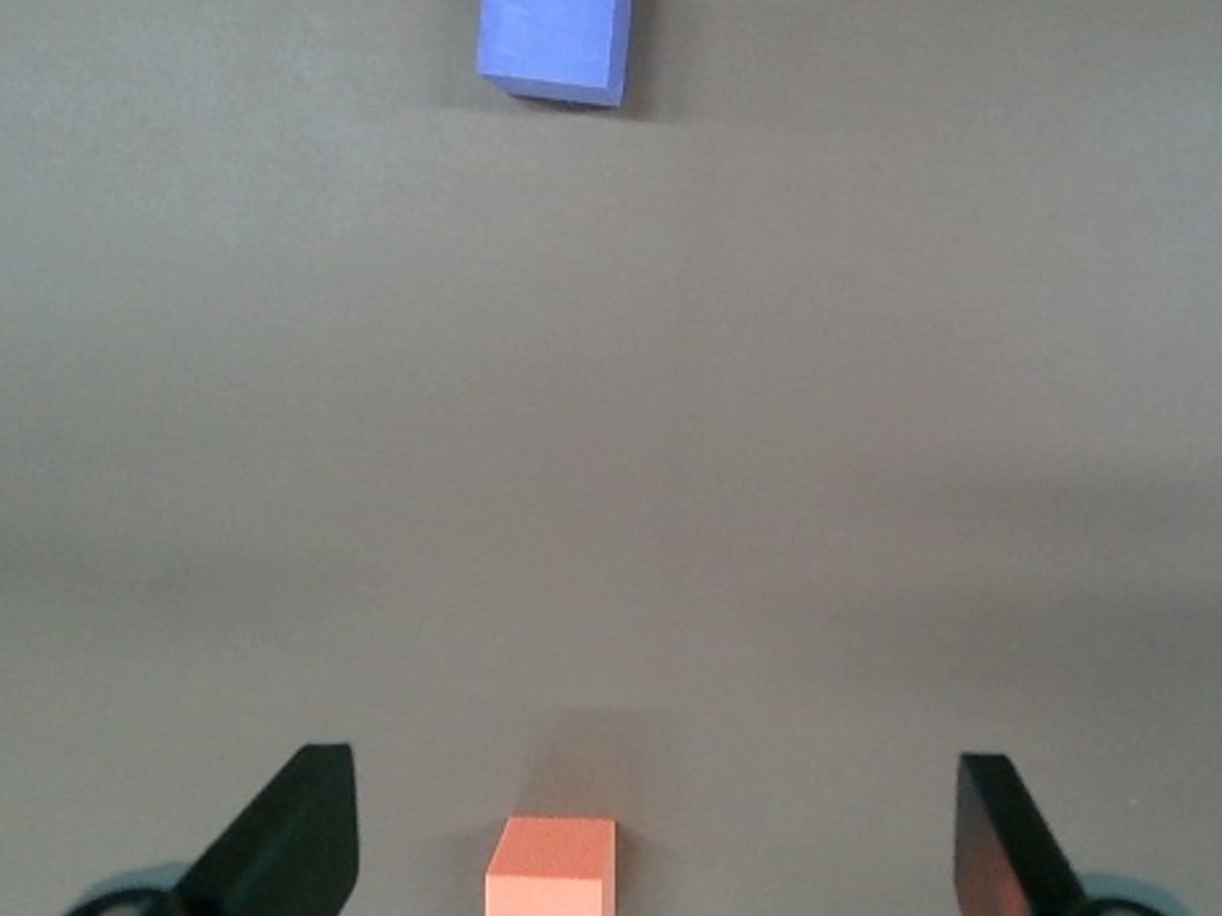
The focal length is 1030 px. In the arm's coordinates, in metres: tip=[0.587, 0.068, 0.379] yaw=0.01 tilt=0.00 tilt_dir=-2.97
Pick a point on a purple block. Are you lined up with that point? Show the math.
Purple block: pixel (552, 22)
Where the gripper would land: (707, 428)
Gap right in the picture ≈ -0.064 m
Gap up in the picture ≈ 0.195 m
Picture right, in the arm's axes = (cos(yaw), sin(yaw)) = (cos(0.01), sin(0.01)) = (1.000, 0.010)
Picture up, in the arm's axes = (-sin(yaw), cos(yaw)) = (-0.010, 1.000)
Move = gap right × picture right + gap up × picture up = -0.064 × (1.000, 0.010) + 0.195 × (-0.010, 1.000) = (-0.066, 0.194) m
Goal = tip + move = (0.587, 0.068) + (-0.066, 0.194) = (0.521, 0.262) m
Distance to move = √((-0.066)² + 0.194²) = 0.205 m
Lined up (within 0.02 m)? 0.205 ≥ 0.02, so no
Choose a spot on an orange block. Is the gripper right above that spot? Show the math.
Orange block: pixel (552, 904)
Where the gripper would land: (707, 428)
Gap right in the picture ≈ -0.083 m
Gap up in the picture ≈ -0.241 m
Picture right, in the arm's axes = (cos(yaw), sin(yaw)) = (cos(0.01), sin(0.01)) = (1.000, 0.010)
Picture up, in the arm's axes = (-sin(yaw), cos(yaw)) = (-0.010, 1.000)
Move = gap right × picture right + gap up × picture up = -0.083 × (1.000, 0.010) + (-0.241) × (-0.010, 1.000) = (-0.081, -0.242) m
Goal = tip + move = (0.587, 0.068) + (-0.081, -0.242) = (0.506, -0.174) m
Distance to move = √((-0.081)² + (-0.242)²) = 0.255 m
Lined up (within 0.02 m)? 0.255 ≥ 0.02, so no
